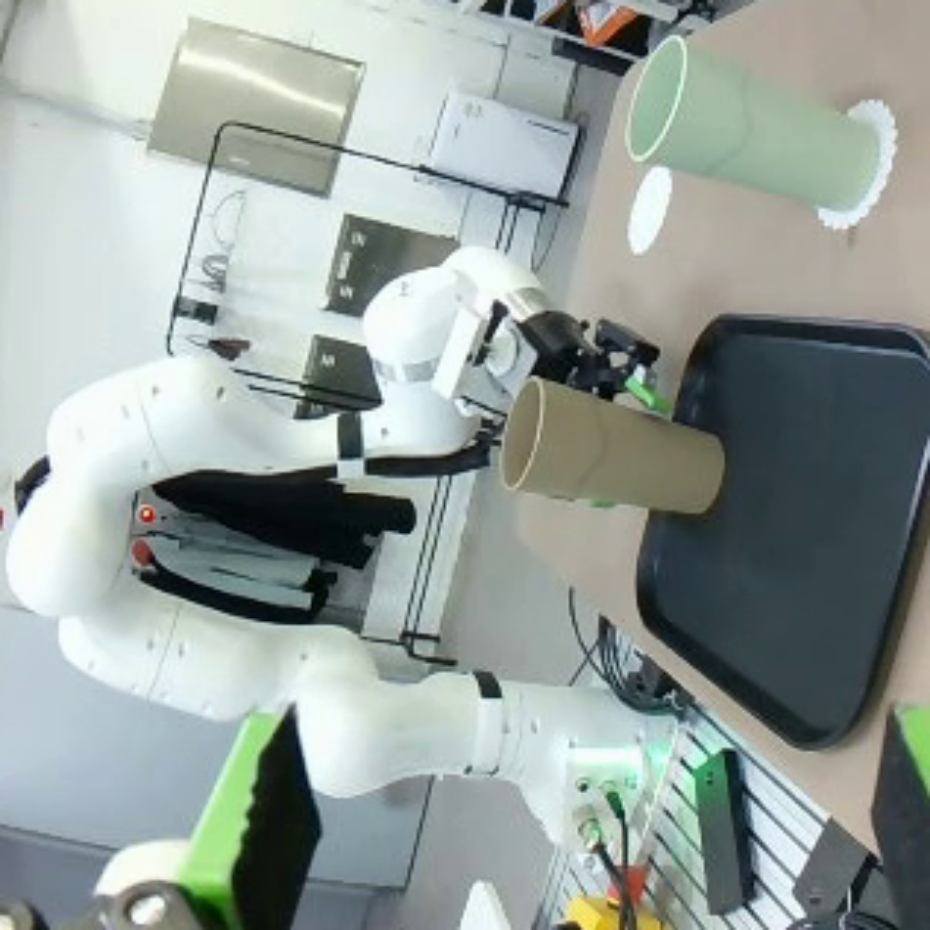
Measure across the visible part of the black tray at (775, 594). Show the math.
Real size ~ 26.5 cm
Edge pixels: (743, 702), (834, 322)
Size in the image = sqrt((834 - 743)**2 + (702 - 322)**2) = 391 px
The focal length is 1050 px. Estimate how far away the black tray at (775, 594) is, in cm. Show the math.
Depth = focal length * real size / size in the image = 1050 * 26.5 / 391 = 71.2 cm
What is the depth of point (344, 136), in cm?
443.2
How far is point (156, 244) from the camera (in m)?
4.32
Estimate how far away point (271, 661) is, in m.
1.00
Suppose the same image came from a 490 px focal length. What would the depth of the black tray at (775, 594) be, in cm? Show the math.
Depth = focal length * real size / size in the image = 490 * 26.5 / 391 = 33.2 cm
